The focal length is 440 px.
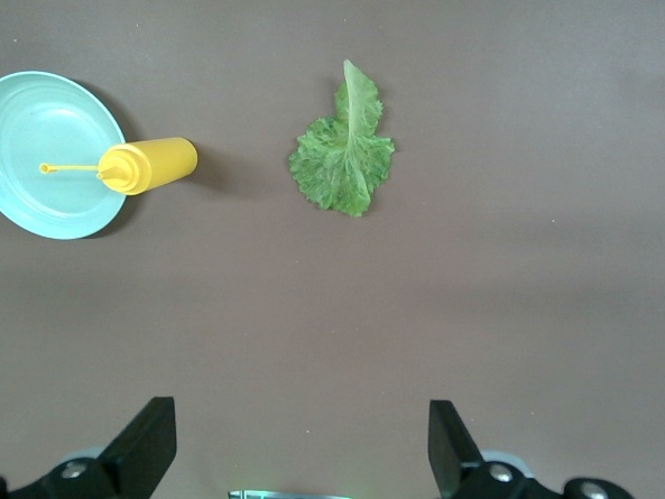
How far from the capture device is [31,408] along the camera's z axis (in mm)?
659

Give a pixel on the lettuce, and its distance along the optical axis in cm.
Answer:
(343,162), 51.3 cm

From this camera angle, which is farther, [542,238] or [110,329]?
[110,329]

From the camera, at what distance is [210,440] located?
0.659 meters

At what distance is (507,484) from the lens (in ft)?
0.324

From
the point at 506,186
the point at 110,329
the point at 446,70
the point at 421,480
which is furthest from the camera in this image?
the point at 421,480

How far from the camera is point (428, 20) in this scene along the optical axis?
47.9 centimetres

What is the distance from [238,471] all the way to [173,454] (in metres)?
0.602

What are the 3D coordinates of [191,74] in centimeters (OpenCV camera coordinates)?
(-16.6, -20.5, 50.9)

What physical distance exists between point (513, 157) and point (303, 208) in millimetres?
261

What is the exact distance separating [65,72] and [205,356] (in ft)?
1.317

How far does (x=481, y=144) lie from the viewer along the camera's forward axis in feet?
1.684

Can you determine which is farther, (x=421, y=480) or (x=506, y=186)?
(x=421, y=480)

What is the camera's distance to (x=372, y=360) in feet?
1.983

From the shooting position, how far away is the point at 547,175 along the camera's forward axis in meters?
0.519

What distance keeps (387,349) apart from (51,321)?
479 millimetres

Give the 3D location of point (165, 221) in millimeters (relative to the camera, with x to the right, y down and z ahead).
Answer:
(-217, -36, 563)

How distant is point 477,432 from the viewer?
62.9cm
